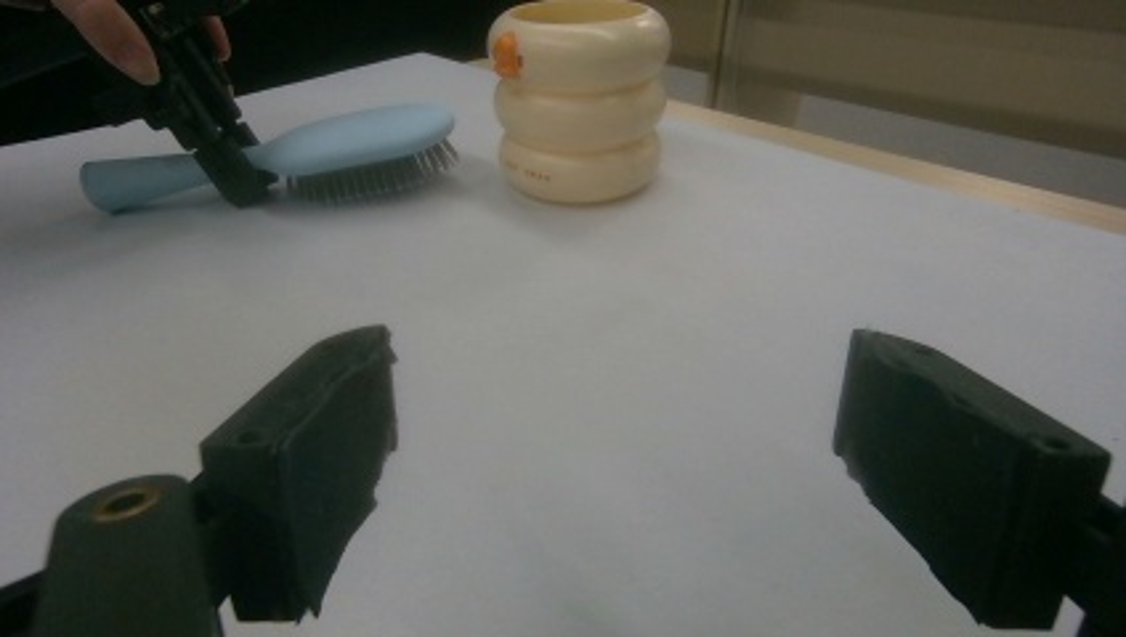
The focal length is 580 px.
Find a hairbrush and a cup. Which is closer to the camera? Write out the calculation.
Hairbrush: at (362, 155), depth ≈ 34.7 cm
Cup: at (577, 49), depth ≈ 29.3 cm
Depths: 29.3 < 34.7
Answer: cup
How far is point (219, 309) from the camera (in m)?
0.28
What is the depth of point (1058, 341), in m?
0.25
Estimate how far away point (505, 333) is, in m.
0.26
